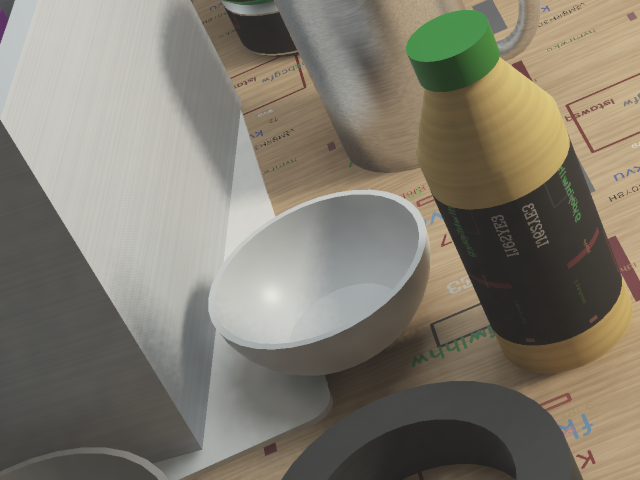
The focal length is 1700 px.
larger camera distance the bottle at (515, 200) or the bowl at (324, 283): the bowl
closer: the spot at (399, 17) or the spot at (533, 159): the spot at (533, 159)
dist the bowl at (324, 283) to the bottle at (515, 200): 15.2 cm
